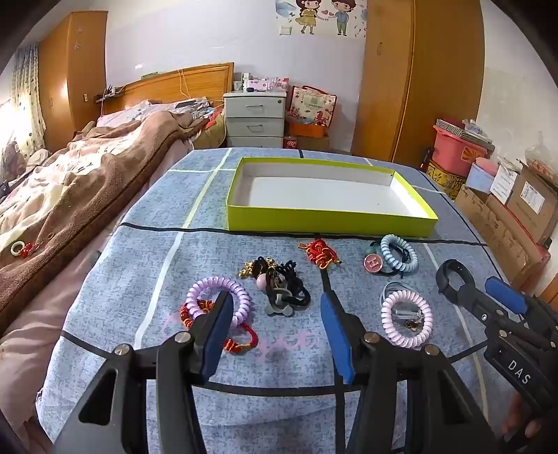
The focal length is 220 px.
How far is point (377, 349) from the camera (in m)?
0.07
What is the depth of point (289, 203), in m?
0.28
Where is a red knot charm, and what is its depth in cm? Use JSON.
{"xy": [318, 253], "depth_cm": 20.1}
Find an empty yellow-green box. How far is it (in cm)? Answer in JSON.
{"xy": [328, 221], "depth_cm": 22.7}
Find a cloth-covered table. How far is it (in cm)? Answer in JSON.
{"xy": [146, 265], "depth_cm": 18.9}
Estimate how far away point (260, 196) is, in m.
0.29
